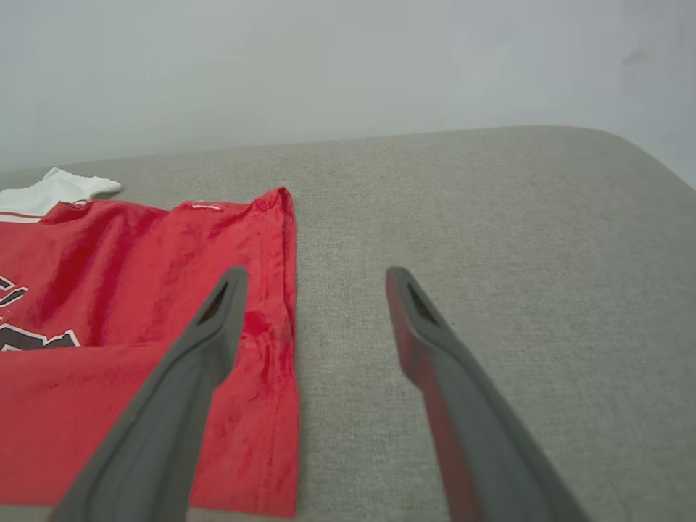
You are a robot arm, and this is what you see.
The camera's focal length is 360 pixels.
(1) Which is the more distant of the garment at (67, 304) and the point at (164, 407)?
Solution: The garment at (67, 304) is more distant.
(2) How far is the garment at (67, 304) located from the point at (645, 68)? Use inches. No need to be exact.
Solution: Straight line: 31 inches.
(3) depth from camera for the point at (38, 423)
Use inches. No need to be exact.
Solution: Close to 7 inches.
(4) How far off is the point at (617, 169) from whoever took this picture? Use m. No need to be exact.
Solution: I'd estimate 0.37 meters.
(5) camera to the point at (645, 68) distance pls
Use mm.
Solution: Estimated at 553 millimeters.
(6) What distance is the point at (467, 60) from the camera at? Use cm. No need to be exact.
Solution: I'd estimate 54 centimeters.
